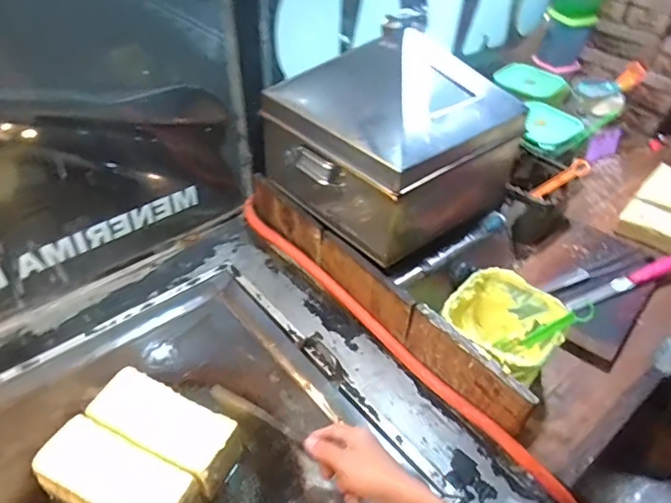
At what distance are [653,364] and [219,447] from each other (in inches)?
25.17

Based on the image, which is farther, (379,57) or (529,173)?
(529,173)

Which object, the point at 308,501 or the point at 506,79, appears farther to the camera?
the point at 506,79

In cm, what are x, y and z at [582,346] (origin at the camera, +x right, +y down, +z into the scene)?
(37.6, 14.5, 78.9)

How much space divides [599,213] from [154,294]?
90.0 centimetres

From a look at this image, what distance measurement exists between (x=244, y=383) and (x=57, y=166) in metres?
1.333

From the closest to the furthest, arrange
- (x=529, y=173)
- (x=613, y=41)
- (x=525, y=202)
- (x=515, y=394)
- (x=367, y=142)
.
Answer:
(x=515, y=394) < (x=367, y=142) < (x=525, y=202) < (x=529, y=173) < (x=613, y=41)

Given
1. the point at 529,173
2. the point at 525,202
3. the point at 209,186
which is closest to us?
the point at 525,202

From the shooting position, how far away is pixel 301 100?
30.49 inches

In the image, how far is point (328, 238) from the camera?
32.57 inches

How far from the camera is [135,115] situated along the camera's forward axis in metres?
1.757

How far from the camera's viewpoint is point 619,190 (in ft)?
3.798

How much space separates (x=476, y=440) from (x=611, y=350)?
26.7cm

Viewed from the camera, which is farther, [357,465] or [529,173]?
[529,173]

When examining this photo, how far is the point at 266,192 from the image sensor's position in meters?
0.919

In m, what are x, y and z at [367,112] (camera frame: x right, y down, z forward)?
(0.044, -0.191, 0.712)

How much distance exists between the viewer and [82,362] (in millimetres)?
776

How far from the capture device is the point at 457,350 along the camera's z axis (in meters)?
0.670

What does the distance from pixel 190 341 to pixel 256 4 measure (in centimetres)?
53.4

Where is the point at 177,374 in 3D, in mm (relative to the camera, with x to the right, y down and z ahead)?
(-242, 189, 795)

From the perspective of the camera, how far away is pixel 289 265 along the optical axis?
93.3cm

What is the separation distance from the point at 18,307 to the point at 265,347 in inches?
15.41

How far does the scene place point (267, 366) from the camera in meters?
0.795
